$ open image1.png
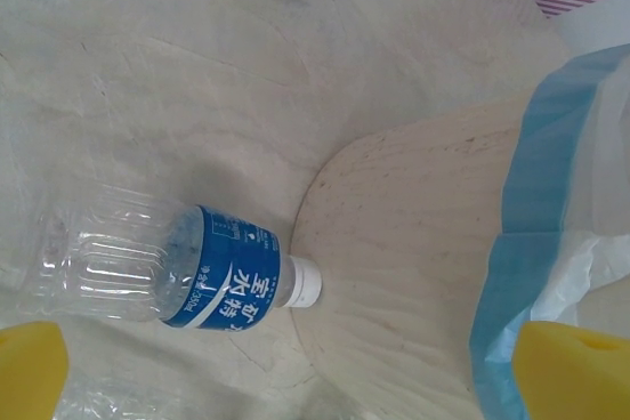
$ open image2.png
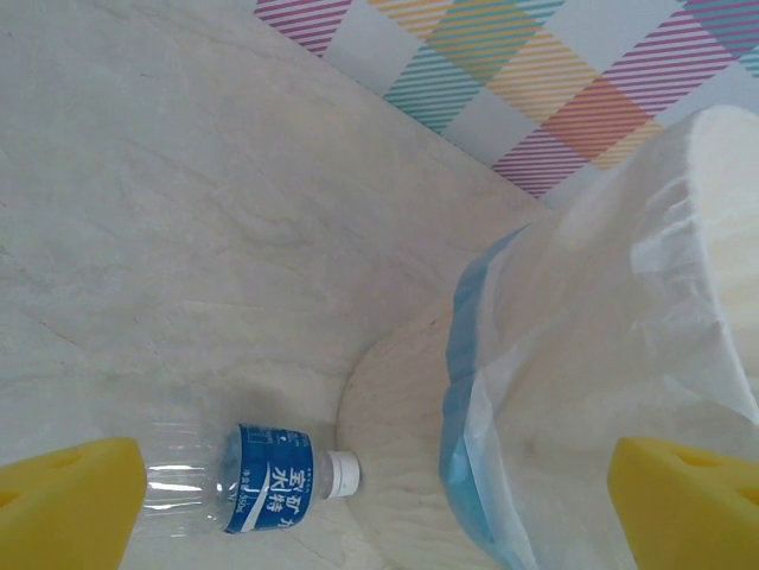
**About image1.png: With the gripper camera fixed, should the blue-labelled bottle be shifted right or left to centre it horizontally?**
right

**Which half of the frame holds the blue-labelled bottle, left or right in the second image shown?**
left

